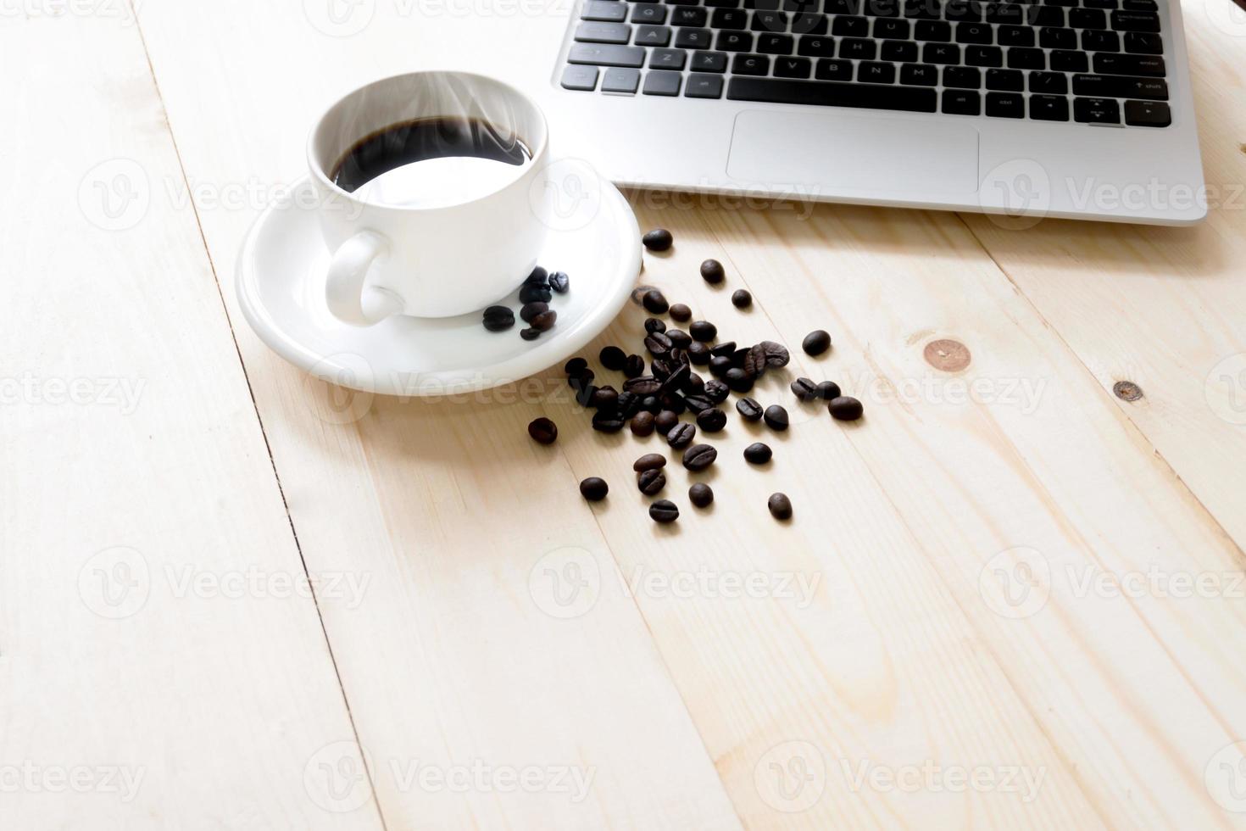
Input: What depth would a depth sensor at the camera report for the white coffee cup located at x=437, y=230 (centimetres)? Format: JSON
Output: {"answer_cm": 61.3}
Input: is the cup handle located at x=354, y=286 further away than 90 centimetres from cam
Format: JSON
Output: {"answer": false}
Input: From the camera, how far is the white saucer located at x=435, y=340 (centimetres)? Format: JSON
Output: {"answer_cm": 65.3}
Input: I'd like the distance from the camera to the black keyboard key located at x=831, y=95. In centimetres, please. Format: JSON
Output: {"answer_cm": 73.2}
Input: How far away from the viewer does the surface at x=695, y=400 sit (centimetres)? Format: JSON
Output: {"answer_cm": 64.8}
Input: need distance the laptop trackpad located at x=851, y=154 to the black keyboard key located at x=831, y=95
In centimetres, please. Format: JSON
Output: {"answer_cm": 3.5}
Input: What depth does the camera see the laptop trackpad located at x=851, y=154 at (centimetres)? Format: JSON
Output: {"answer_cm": 71.2}
